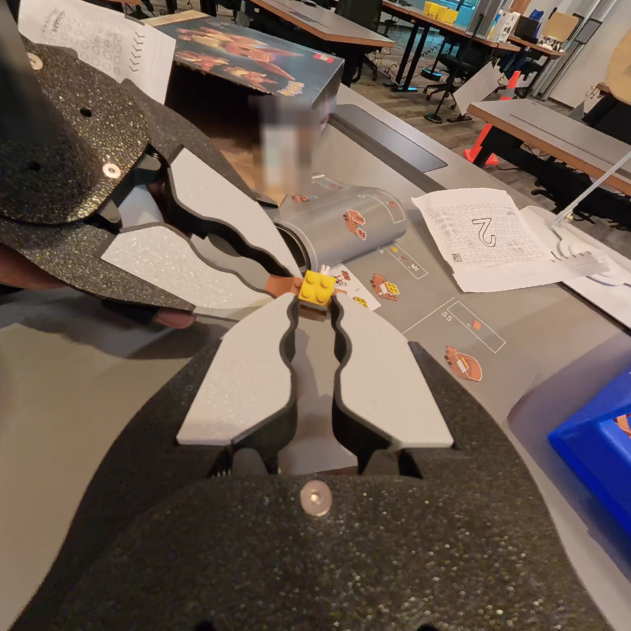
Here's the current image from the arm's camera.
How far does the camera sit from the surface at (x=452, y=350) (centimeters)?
About 22.5 centimeters from the camera.

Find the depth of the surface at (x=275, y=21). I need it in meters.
2.112 meters.

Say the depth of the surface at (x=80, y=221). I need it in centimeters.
It's about 10.3 centimeters away.

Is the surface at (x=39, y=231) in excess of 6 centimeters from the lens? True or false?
True.

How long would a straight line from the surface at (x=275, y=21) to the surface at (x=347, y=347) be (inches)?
The distance is about 122.9 inches.

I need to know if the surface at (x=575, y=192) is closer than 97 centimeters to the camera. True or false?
False.

